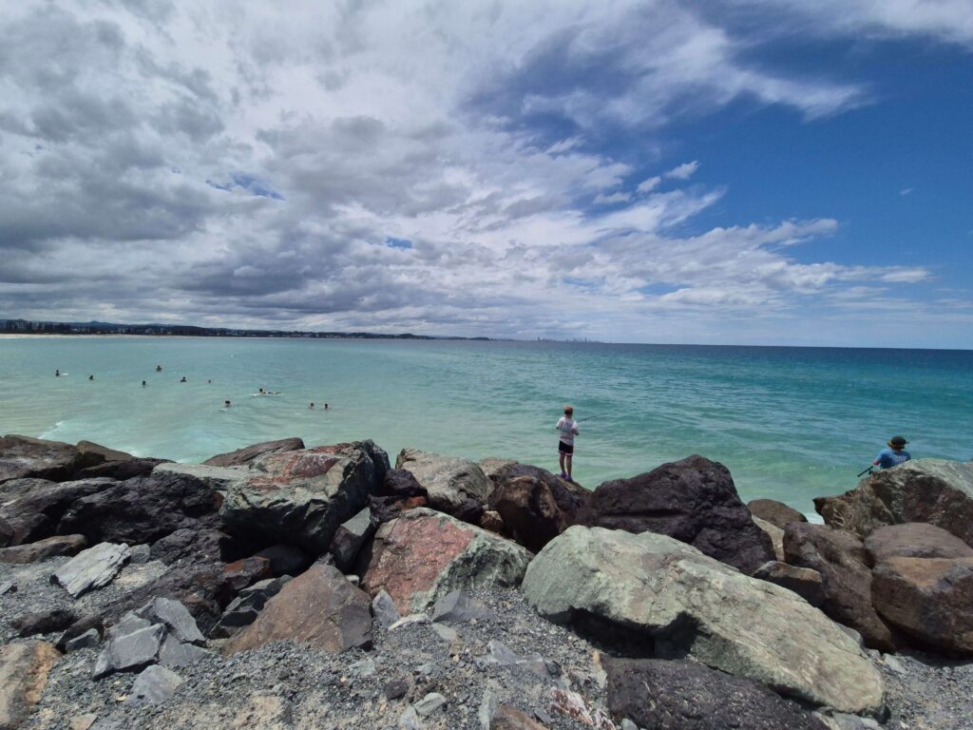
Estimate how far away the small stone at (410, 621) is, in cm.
455.5
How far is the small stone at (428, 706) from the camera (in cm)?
333.8
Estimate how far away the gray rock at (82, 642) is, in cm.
415.2
